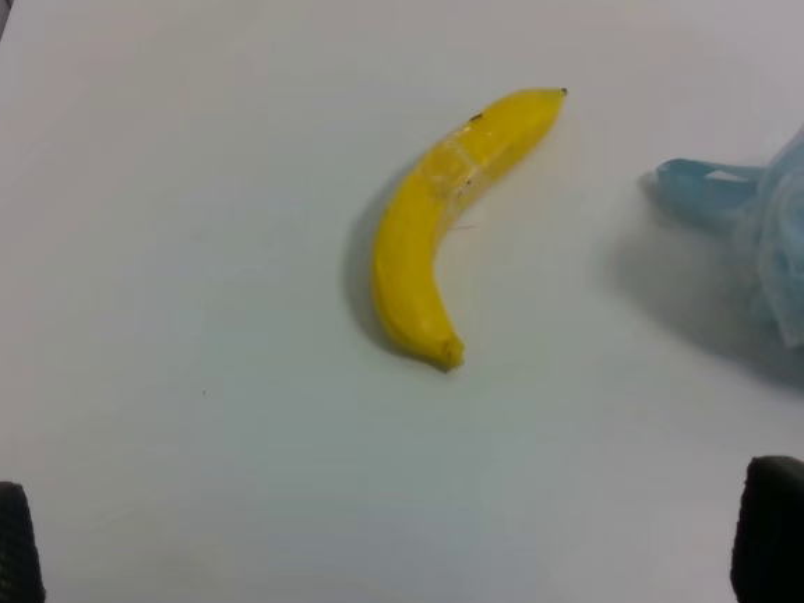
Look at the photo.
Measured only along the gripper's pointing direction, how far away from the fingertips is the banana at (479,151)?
34.3 centimeters
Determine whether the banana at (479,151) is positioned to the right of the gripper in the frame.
yes
